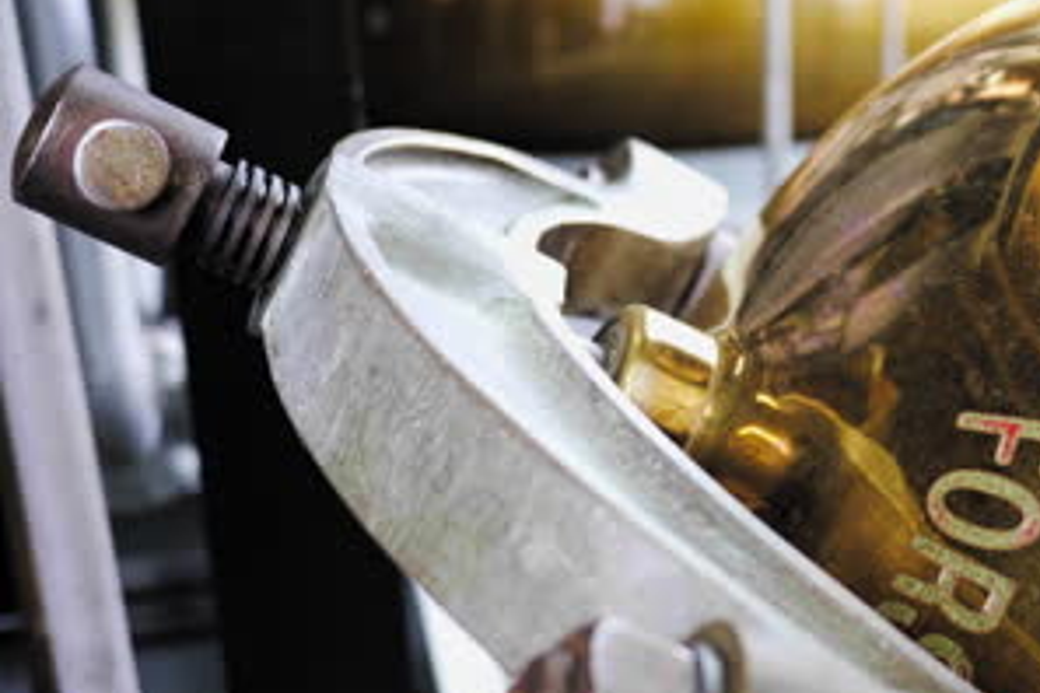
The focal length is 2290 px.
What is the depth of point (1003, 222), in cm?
51.3
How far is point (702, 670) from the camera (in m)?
0.38
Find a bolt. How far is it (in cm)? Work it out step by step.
Pixel: (152, 180)
Edges: (29, 120), (288, 246)
Apparent size = sqrt((288 - 29)**2 + (246 - 120)**2) = 288 px
Actual size ~ 6.0 cm
Distance = focal length * actual size / apparent size = 2290 * 6.0 / 288 = 47.7 cm
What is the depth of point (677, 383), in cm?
50.6
